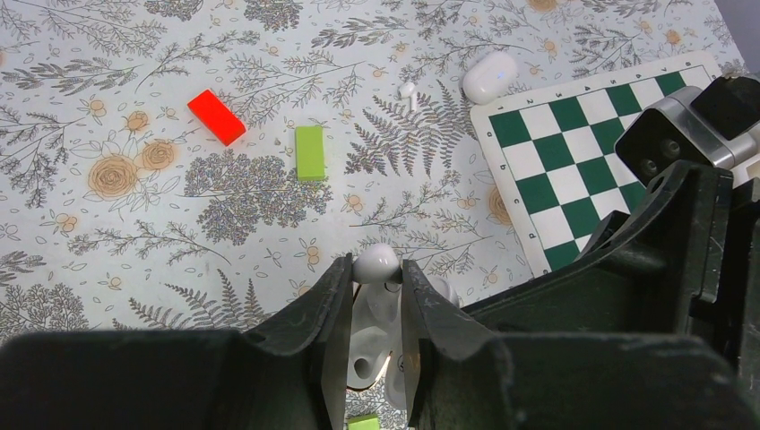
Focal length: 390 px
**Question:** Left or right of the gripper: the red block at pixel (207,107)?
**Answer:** left

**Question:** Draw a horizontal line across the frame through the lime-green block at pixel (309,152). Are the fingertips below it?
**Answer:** yes

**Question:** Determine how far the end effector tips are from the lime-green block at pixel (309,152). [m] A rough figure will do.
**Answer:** 0.23

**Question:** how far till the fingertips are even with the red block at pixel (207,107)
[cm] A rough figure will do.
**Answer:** 22

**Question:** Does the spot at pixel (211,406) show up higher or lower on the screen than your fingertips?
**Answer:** lower

